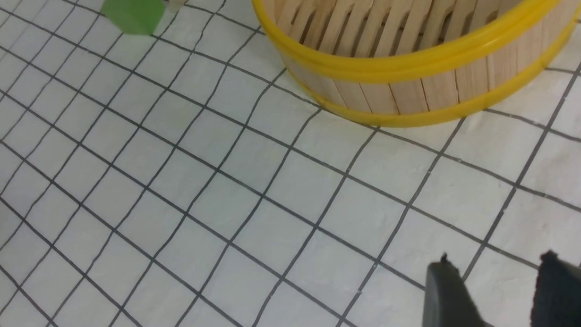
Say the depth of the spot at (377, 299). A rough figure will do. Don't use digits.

Twenty-eight centimetres.

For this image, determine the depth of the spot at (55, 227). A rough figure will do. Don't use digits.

Forty centimetres.

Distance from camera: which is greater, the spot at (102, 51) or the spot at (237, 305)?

The spot at (102, 51).

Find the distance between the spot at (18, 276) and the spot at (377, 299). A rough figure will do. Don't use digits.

Thirty centimetres.

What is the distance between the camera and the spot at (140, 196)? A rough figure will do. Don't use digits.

Thirty-eight centimetres.

